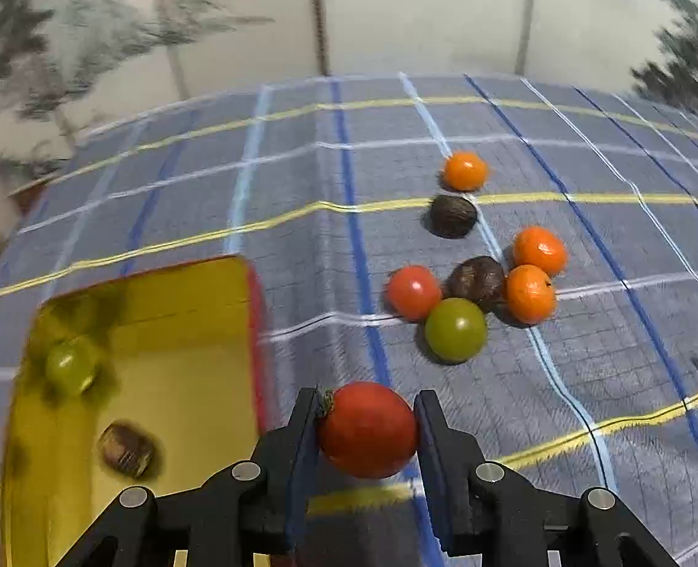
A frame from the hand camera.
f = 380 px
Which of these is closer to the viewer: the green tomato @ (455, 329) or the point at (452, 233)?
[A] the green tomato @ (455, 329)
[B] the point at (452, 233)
[A] the green tomato @ (455, 329)
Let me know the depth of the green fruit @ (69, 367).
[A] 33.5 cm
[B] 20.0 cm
[B] 20.0 cm
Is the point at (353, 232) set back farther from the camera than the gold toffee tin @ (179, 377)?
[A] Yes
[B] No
[A] Yes
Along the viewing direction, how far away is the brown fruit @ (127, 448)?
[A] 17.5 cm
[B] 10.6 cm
[A] 17.5 cm
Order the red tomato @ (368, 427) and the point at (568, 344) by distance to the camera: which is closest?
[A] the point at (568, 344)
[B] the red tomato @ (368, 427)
[B] the red tomato @ (368, 427)
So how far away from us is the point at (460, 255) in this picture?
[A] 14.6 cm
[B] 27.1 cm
[B] 27.1 cm
